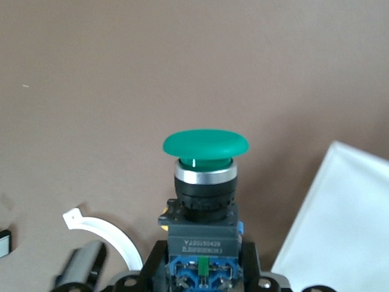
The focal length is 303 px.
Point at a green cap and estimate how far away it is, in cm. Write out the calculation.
Location: (204, 145)
Edge pixels: (164, 150), (246, 150)
Span in the image = 246 - 164 = 82 px
True span: about 3.7 cm
Depth = focal length * true span / span in the image = 303 * 3.7 / 82 = 13.7 cm
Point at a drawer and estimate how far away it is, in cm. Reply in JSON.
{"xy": [382, 236], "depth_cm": 25.8}
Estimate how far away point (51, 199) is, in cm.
48.9
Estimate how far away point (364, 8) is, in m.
0.29
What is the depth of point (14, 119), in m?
0.46
